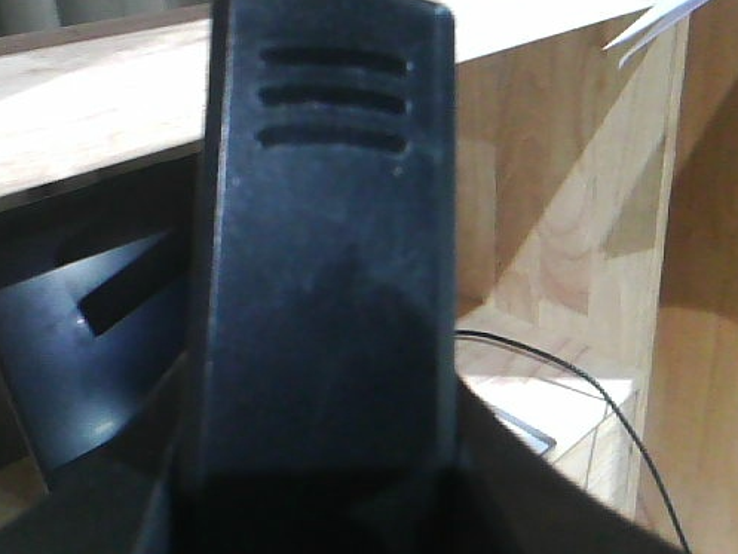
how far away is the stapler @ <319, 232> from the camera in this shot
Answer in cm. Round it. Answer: That's 9cm.
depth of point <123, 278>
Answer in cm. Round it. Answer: Its depth is about 58cm.
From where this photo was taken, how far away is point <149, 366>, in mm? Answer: 601mm or so.
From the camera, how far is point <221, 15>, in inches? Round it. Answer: It's 3in away.
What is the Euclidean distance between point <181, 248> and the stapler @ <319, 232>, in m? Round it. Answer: About 0.55m, straight-line.
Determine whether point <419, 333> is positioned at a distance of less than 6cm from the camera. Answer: no
